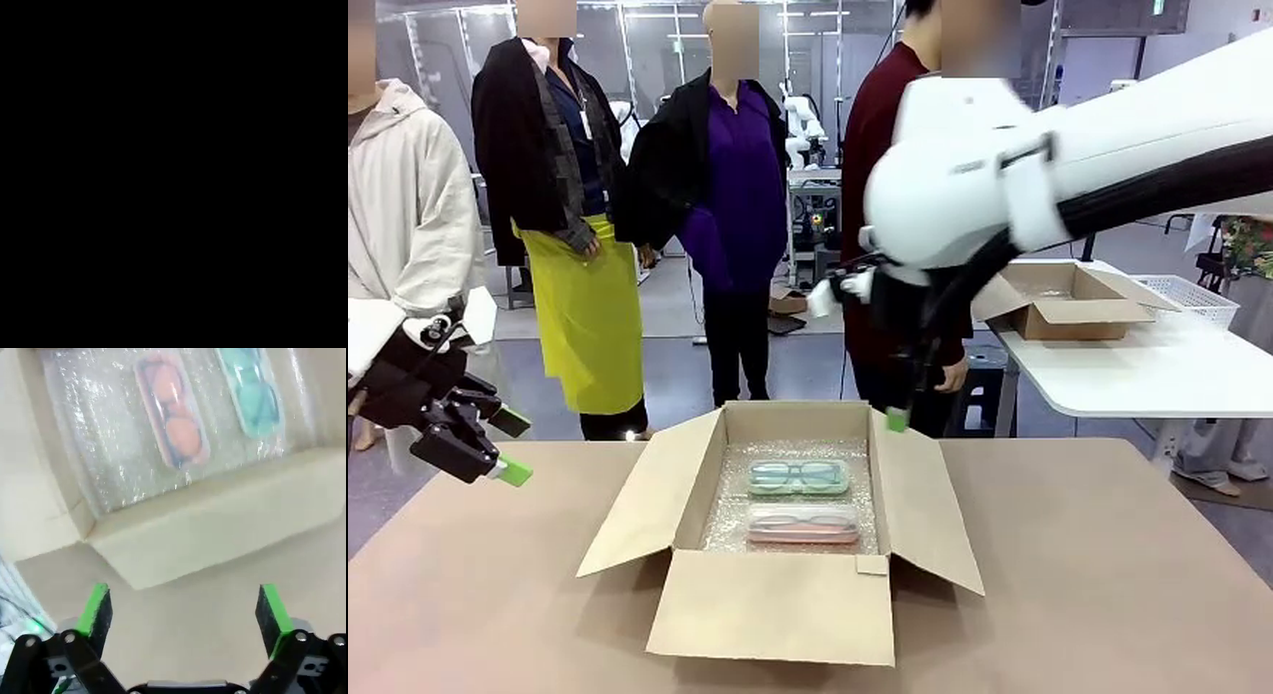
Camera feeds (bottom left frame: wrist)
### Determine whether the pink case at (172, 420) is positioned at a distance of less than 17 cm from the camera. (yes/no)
no

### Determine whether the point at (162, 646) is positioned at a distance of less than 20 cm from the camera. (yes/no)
no

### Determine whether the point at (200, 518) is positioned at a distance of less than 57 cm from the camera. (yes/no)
yes

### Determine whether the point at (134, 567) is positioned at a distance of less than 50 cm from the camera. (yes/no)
yes

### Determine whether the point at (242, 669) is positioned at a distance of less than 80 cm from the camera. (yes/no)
yes

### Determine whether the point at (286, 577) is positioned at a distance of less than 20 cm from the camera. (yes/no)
no

